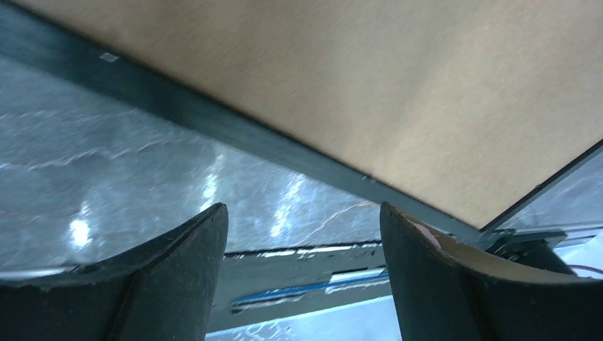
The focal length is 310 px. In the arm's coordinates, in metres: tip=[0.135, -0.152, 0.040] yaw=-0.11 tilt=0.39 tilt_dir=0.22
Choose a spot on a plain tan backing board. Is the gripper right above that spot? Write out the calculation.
Plain tan backing board: pixel (440, 91)
Spot straight below the gripper: (281, 168)
Error right in the image: about 0.087 m
Error up in the image: about 0.035 m
Image right, in the arm's axes = (cos(yaw), sin(yaw)) = (cos(-0.11), sin(-0.11)) = (0.994, -0.110)
Image up, in the arm's axes = (-sin(yaw), cos(yaw)) = (0.110, 0.994)
Move = error right * image right + error up * image up = 0.087 * (0.994, -0.110) + 0.035 * (0.110, 0.994) = (0.090, 0.025) m
New position = tip + move = (0.135, -0.152) + (0.090, 0.025) = (0.225, -0.127) m
Distance to move = sqrt(0.090^2 + 0.025^2) = 0.093 m
Lined up (within 0.02 m)? 0.093 >= 0.02, so no
